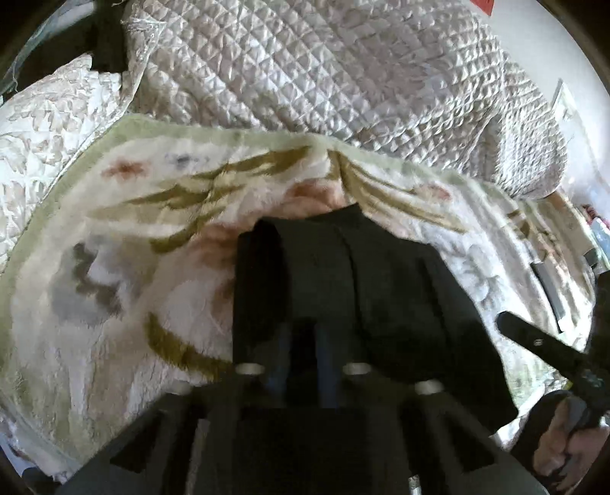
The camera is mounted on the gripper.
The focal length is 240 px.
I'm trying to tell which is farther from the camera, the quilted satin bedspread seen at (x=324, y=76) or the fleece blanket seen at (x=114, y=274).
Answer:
The quilted satin bedspread is farther.
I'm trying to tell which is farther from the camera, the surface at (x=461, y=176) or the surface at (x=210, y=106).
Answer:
The surface at (x=461, y=176) is farther.
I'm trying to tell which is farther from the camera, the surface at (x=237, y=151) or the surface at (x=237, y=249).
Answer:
The surface at (x=237, y=151) is farther.
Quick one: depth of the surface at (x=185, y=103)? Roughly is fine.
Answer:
0.32 meters from the camera.
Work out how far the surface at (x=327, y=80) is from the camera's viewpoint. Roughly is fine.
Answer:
I'd estimate 0.34 meters.
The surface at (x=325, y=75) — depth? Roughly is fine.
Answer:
0.34 meters or so.
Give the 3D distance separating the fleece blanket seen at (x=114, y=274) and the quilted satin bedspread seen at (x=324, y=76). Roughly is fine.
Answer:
I get 0.45 meters.
